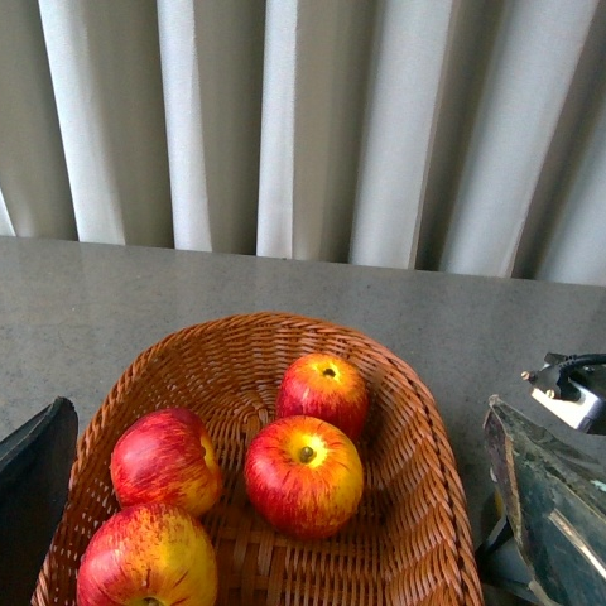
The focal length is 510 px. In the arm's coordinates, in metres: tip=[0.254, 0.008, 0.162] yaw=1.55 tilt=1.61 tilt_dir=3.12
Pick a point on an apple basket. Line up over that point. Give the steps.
Apple basket: pixel (403, 552)
Going straight down, the gripper lands: below the picture
Error right in the picture ≈ 0.102 m
Error up in the picture ≈ 0.120 m
Picture right, in the arm's axes = (cos(yaw), sin(yaw)) = (cos(1.55), sin(1.55)) = (0.021, 1.000)
Picture up, in the arm's axes = (-sin(yaw), cos(yaw)) = (-1.000, 0.021)
Move = error right × picture right + error up × picture up = 0.102 × (0.021, 1.000) + 0.120 × (-1.000, 0.021) = (-0.118, 0.105) m
Target = tip + move = (0.254, 0.008) + (-0.118, 0.105) = (0.136, 0.113) m
Length of the move = √((-0.118)² + 0.105²) = 0.158 m
Lined up to begin with (within 0.02 m)? 0.158 ≥ 0.02, so no
